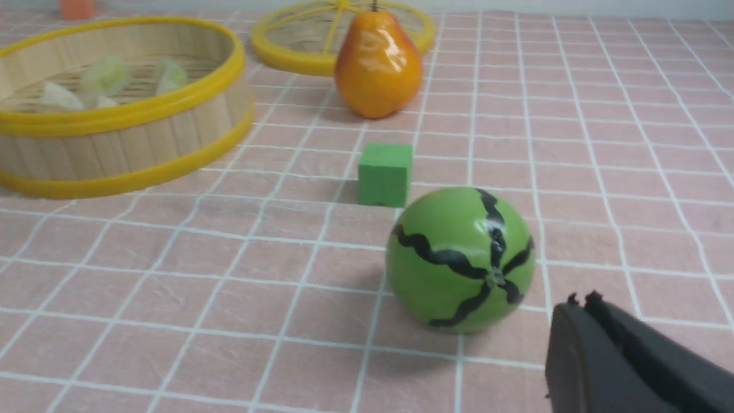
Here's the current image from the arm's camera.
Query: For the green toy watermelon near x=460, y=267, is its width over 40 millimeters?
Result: yes
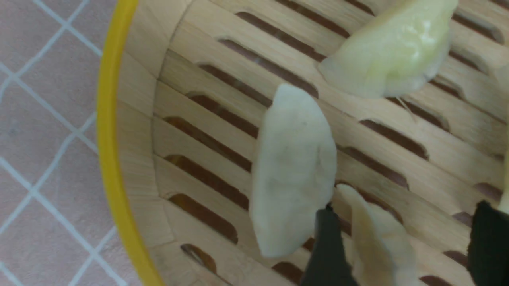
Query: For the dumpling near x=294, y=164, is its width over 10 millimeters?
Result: yes
